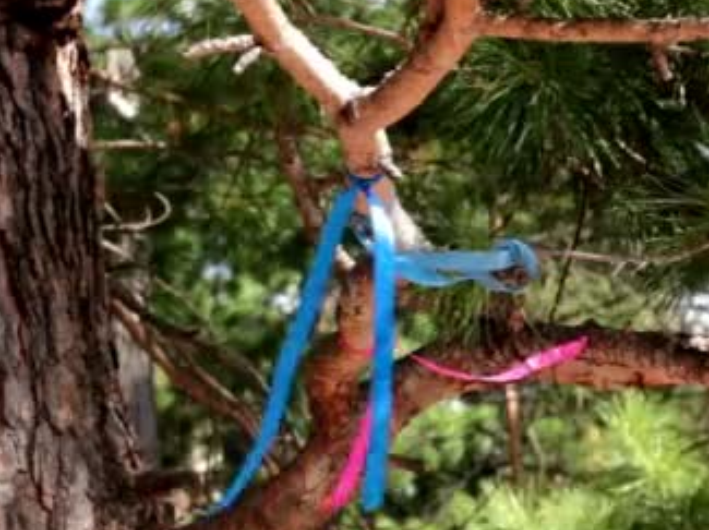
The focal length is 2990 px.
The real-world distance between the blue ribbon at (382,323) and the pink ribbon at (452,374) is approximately 0.30 metres.
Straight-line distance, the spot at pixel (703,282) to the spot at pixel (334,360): 0.50 metres.
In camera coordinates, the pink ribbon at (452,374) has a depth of 3.67 metres.
